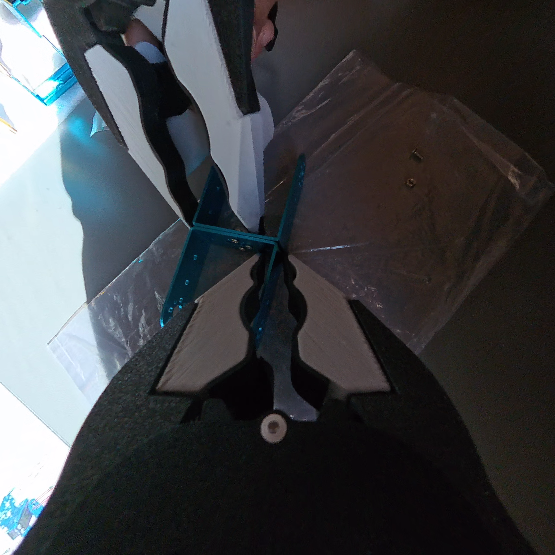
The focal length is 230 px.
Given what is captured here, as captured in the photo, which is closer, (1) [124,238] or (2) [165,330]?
(2) [165,330]

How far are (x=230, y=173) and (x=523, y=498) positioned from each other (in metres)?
0.214

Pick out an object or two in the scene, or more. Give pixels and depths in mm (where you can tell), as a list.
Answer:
- pale table (36,240): 185 mm
- clear plastic bag (375,225)

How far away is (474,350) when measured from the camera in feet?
0.429

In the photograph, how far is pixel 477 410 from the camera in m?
0.124

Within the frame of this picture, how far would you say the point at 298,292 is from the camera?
0.337 ft

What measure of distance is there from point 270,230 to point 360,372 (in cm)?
11.5

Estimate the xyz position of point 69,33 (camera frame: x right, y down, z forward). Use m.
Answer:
(-0.094, -0.111, 0.105)

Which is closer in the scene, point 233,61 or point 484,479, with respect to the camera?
point 484,479

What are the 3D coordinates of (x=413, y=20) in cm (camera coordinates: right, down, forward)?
(10.8, -20.4, 18.5)

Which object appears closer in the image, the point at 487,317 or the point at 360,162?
the point at 487,317

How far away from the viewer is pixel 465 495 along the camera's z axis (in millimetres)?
45

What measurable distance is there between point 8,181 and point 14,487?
0.232 metres

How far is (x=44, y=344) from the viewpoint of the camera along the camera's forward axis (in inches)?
6.47

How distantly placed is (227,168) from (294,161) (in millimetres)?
76

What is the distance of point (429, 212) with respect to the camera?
0.151 metres

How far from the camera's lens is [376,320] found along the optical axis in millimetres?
86

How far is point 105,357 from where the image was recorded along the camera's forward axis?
157 millimetres
